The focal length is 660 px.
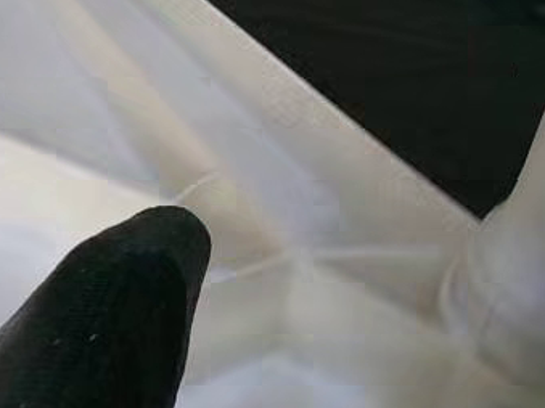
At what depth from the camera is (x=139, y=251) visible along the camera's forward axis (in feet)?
0.274

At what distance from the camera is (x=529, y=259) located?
11.2 cm

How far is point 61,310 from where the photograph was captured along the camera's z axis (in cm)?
7.2

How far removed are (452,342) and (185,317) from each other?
0.063m

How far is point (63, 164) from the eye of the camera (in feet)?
0.596

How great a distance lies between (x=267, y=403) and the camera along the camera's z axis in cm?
14.3

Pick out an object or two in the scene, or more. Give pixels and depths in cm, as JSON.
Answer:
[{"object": "corner socket", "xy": [534, 309], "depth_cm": 11.3}]

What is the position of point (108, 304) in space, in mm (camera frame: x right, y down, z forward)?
(-17, 10, 73)

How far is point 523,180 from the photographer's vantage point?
116 mm

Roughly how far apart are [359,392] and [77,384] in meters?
0.088

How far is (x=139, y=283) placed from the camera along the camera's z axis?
78 millimetres

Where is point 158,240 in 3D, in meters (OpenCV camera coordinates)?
(-0.014, 0.005, 0.088)

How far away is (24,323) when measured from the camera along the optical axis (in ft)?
0.234
